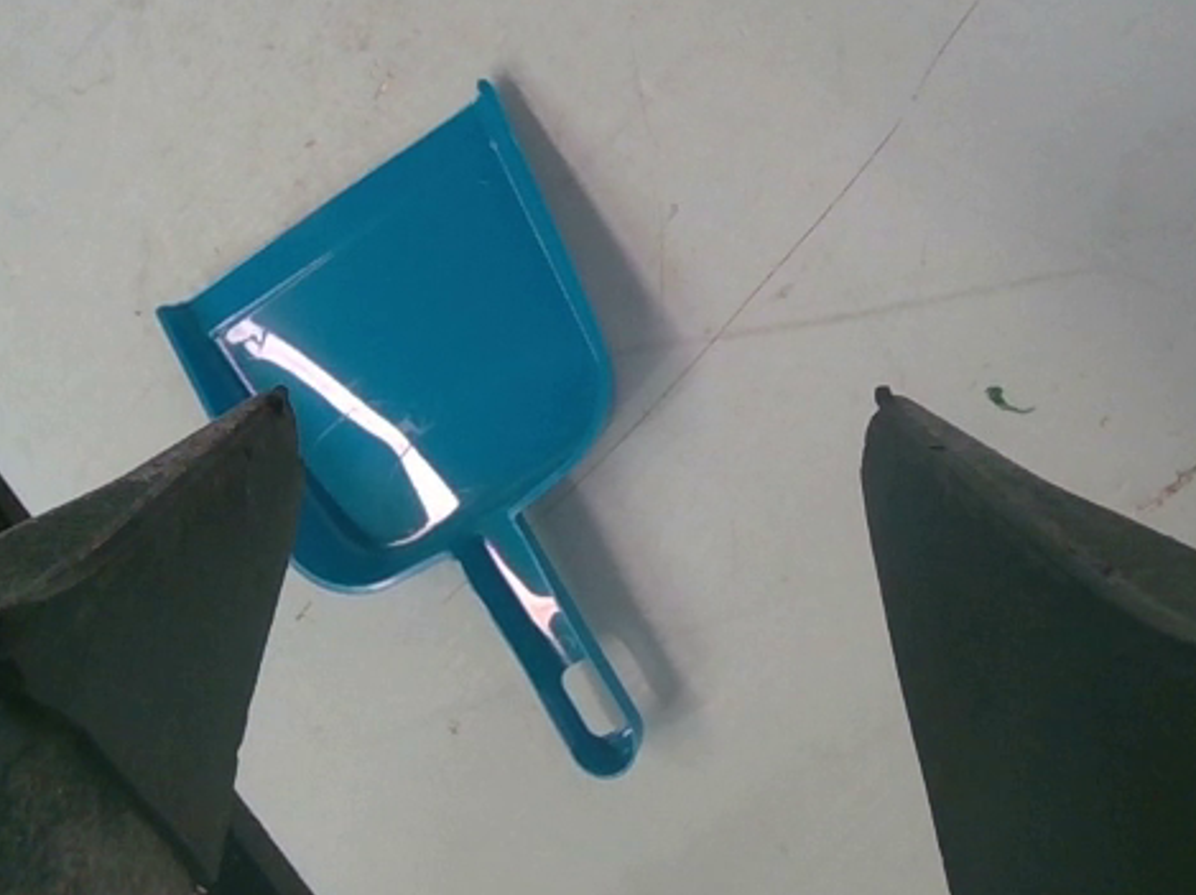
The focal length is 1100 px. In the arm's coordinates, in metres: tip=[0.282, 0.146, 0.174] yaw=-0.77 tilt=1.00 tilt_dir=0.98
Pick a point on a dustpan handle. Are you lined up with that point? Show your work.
Dustpan handle: pixel (511, 572)
Where the gripper would land if lowered vertically: (740, 401)
Offset right in the image ≈ -0.064 m
Offset up in the image ≈ -0.049 m
Image right, in the arm's axes = (cos(yaw), sin(yaw)) = (cos(-0.77), sin(-0.77)) = (0.718, -0.696)
Image up, in the arm's axes = (-sin(yaw), cos(yaw)) = (0.696, 0.718)
Move = offset right × image right + offset up × image up = -0.064 × (0.718, -0.696) + (-0.049) × (0.696, 0.718) = (-0.080, 0.009) m
New position = tip + move = (0.282, 0.146) + (-0.080, 0.009) = (0.202, 0.155) m
Length of the move = √((-0.080)² + 0.009²) = 0.081 m
Lined up (within 0.02 m)? 0.081 ≥ 0.02, so no
